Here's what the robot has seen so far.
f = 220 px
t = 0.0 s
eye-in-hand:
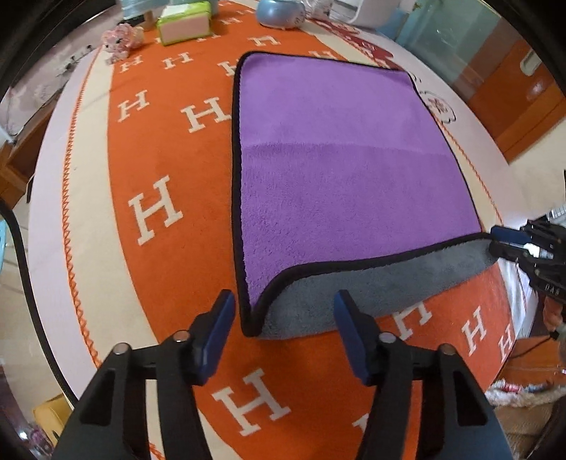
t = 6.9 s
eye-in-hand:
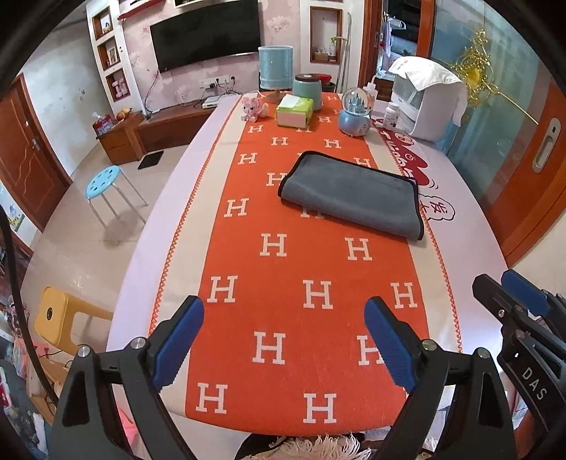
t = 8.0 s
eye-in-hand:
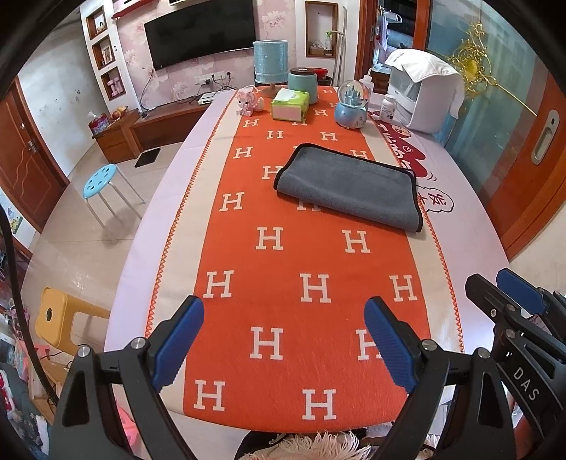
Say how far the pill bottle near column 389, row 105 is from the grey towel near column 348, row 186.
44.2 cm
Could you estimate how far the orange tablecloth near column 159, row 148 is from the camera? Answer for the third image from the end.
17.7 cm
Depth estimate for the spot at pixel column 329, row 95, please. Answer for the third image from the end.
21.3 cm
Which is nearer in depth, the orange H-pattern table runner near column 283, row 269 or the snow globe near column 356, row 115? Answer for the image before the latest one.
the orange H-pattern table runner
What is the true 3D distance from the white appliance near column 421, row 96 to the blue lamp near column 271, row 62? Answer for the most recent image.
54.8 cm
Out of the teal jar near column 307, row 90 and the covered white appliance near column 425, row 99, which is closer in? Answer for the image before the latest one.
the covered white appliance
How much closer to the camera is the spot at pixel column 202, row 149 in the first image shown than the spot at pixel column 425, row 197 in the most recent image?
24.4 cm
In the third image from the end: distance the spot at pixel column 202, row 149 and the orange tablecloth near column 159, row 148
4.9 cm
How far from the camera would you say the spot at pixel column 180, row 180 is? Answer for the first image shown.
17.0 cm
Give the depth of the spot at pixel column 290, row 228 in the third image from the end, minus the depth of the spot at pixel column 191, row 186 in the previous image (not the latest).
-32.1 cm
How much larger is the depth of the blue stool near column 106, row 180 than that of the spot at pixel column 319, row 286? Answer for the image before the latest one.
70.0 cm
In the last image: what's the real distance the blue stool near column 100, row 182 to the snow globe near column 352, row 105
144.9 cm
